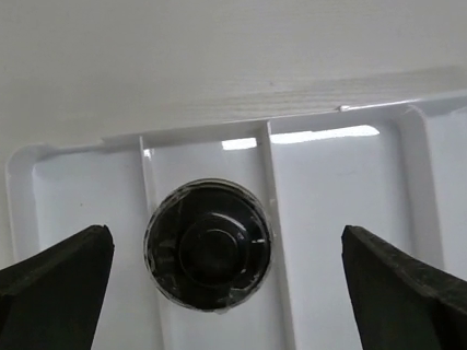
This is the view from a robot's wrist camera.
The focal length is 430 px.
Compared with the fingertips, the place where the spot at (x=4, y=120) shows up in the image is higher.
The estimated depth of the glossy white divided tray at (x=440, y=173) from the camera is 313mm.
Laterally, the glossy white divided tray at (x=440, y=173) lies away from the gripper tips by 151mm to the right.
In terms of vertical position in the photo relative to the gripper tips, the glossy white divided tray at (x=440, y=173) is further up.
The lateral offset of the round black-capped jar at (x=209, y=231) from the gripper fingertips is 6mm to the left.
